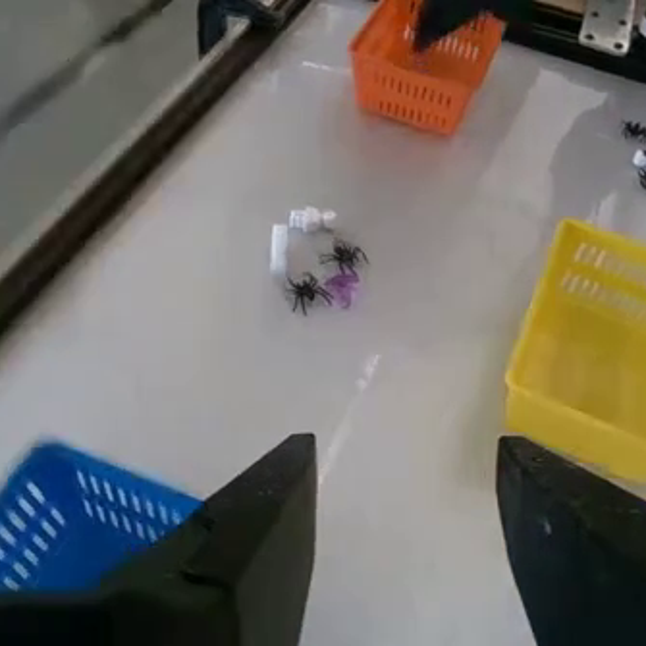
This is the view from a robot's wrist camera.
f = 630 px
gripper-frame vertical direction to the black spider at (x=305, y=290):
down
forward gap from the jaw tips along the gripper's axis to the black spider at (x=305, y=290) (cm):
31.4
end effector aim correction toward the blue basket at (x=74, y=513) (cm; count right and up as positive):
-14.7, -12.3
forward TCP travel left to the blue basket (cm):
16.3
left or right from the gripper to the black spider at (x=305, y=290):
left
